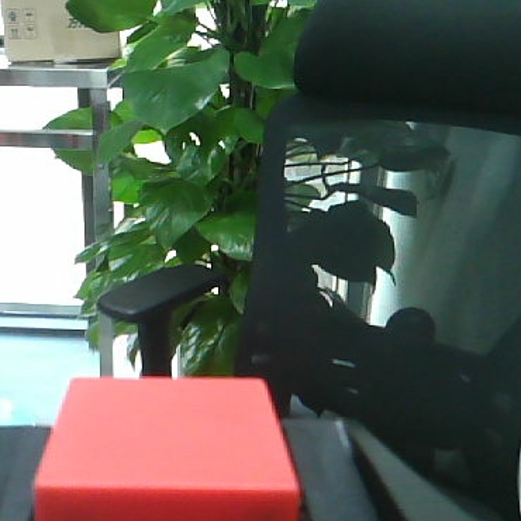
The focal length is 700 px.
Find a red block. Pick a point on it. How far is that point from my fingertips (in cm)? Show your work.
Where the fingertips would meet: pixel (159, 451), depth ≈ 12.0 cm
Red block: pixel (168, 494), depth ≈ 8.2 cm
Ahead = object depth - fingertip depth = 8.2 - 12.0 = -3.8 cm
Right of the fingertips ≈ 0.1 cm
Down from the fingertips ≈ -0.5 cm
Distance = √(ahead² + right² + down²) = √((-3.8)² + 0.1² + (-0.5)²) = 3.8 cm
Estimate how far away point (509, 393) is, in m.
0.98
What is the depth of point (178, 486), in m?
0.08
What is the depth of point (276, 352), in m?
1.18
